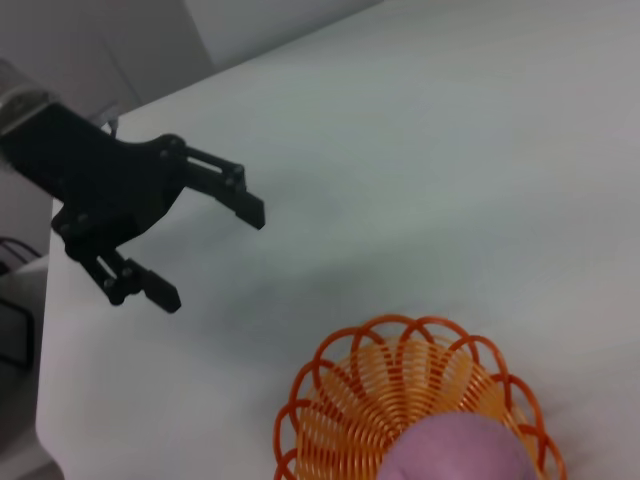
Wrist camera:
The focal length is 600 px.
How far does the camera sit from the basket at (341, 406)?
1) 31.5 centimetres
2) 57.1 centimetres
1) 31.5 centimetres
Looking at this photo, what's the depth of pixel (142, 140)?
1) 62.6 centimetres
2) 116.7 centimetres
1) 62.6 centimetres
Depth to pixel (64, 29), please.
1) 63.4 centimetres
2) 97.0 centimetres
2) 97.0 centimetres
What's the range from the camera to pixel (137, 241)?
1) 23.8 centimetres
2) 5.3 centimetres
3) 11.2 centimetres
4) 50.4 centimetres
4) 50.4 centimetres
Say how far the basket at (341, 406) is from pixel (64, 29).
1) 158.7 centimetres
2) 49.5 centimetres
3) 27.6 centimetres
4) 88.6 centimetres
4) 88.6 centimetres
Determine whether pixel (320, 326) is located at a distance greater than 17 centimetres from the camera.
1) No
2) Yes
2) Yes
